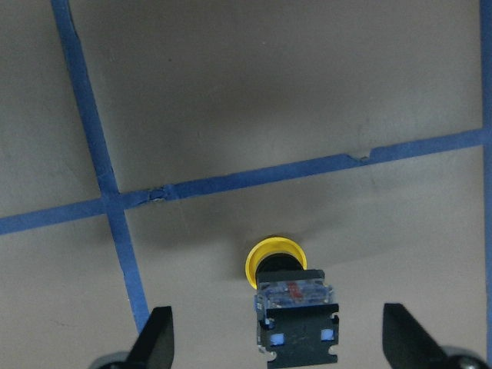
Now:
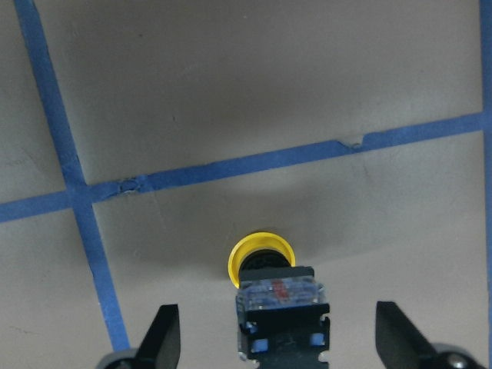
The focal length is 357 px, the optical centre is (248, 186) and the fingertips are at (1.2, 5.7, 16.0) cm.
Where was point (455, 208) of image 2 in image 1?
[456, 217]
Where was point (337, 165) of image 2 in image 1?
[347, 177]
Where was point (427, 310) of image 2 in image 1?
[430, 309]
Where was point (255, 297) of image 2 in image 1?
[273, 297]
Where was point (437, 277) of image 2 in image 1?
[439, 279]
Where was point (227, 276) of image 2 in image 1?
[245, 276]
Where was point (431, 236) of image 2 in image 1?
[433, 242]
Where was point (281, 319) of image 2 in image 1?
[296, 317]
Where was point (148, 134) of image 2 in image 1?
[175, 149]
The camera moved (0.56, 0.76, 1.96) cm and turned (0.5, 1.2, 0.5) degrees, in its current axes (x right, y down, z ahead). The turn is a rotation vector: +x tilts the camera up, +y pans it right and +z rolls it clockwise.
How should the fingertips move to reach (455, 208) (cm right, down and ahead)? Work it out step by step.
In image 1: (456, 217)
Lens distortion: small
Corrected for the turn = (456, 217) rotated by (-0.5, -1.2, -0.5) degrees = (447, 218)
Shift in y = 218 - 208 = 10 px
Pixels from centre = 218 - 186 = 32 px
Depth = (focal length × move down - pixels from centre × move ahead) / shift = (357 × 0.76 - 32 × 1.96) / 10 = (271.32 - 62.72) / 10 = 208.6 / 10 = 20.9 cm
Right of the camera = (x - centre x) × depth / focal length = (455 - 248) × 20.9 / 357 = 12.1 cm
Down from the camera = (y - centre y) × depth / focal length = (208 - 186) × 20.9 / 357 = 1.3 cm
Offset = (right, down, depth) - fingertips = (12.1, 1.3, 20.9) - (1.2, 5.7, 16.0) = (10.9, -4.4, 4.9) cm
Is that point where the fingertips would close? no
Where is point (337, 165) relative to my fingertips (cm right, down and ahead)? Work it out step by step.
In image 1: (347, 177)
Lens distortion: small, but the point shifts too little to triangulate reliably
Depth by eye ≈ 20.4 cm
Right of the camera = (x - centre x) × depth / focal length = (337 - 248) × 20.4 / 357 = 5.1 cm
Down from the camera = (y - centre y) × depth / focal length = (165 - 186) × 20.4 / 357 = -1.2 cm
Offset = (right, down, depth) - fingertips = (5.1, -1.2, 20.4) - (1.2, 5.7, 16.0) = (3.9, -6.9, 4.4) cm
Is that point where the fingertips would close? no
